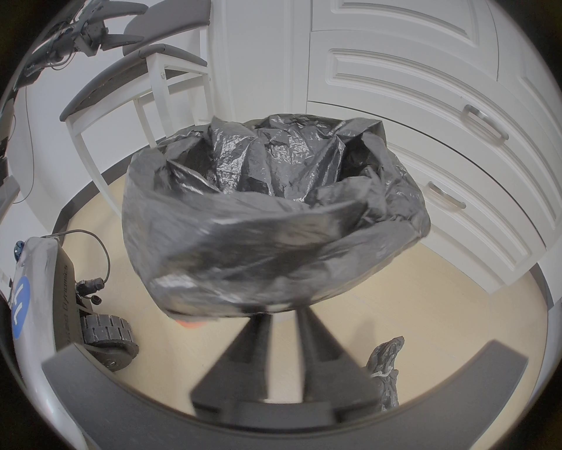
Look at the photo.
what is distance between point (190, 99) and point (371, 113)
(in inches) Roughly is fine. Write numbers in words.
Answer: thirty-six inches
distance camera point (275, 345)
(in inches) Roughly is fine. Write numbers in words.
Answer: nine inches
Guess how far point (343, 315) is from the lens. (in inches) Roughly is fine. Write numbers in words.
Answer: ten inches
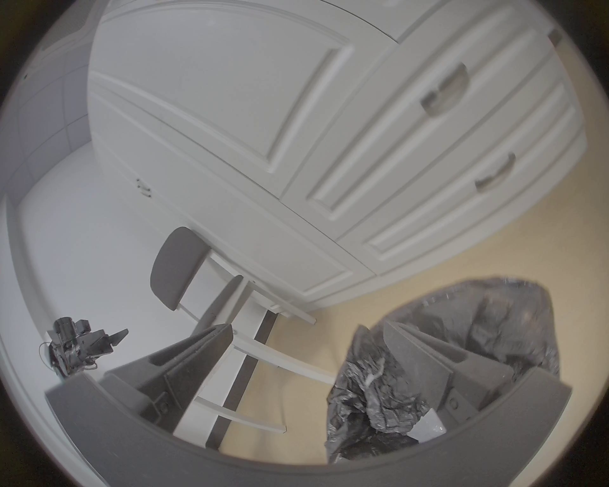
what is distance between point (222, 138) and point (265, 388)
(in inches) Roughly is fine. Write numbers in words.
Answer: forty-three inches
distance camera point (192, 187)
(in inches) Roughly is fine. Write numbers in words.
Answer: nineteen inches
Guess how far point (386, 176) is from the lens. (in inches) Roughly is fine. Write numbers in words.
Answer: eleven inches
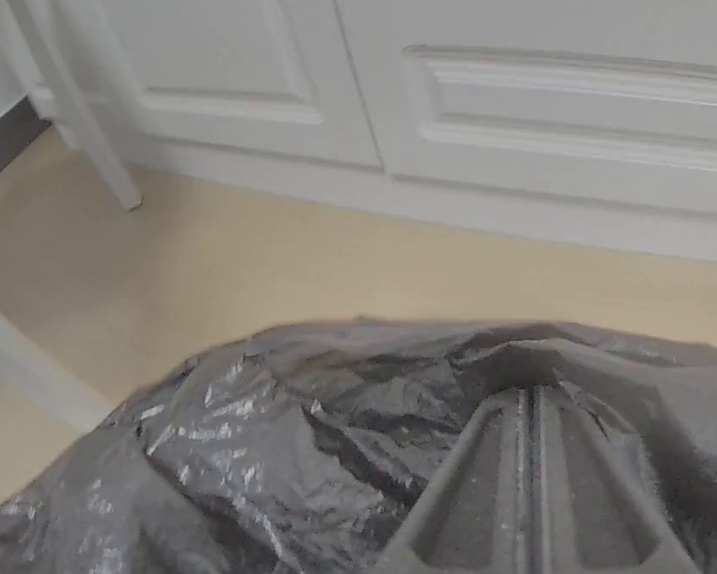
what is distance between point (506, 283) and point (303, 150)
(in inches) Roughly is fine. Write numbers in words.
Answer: ten inches
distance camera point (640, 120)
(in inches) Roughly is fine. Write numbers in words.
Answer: ten inches
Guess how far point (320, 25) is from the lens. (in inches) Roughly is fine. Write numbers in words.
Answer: twelve inches
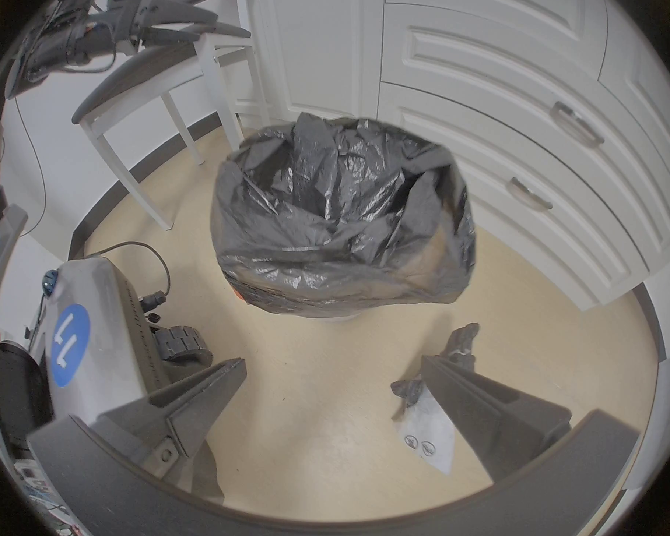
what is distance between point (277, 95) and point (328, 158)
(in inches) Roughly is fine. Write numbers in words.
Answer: twenty-five inches
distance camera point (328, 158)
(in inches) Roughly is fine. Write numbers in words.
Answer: seven inches
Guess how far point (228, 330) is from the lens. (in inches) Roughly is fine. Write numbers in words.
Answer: thirteen inches
